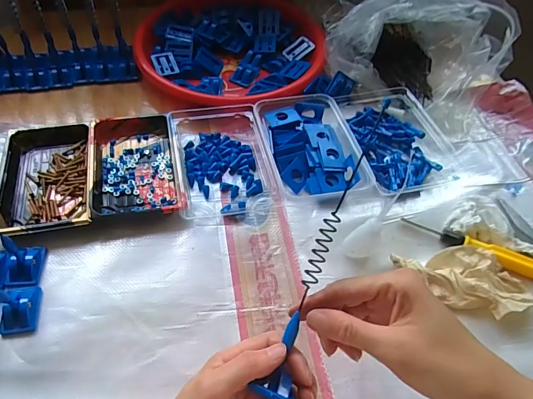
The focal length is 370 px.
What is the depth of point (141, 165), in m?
0.452
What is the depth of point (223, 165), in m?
0.454
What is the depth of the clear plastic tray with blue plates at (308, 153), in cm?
47.8
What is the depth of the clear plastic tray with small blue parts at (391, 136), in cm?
49.6
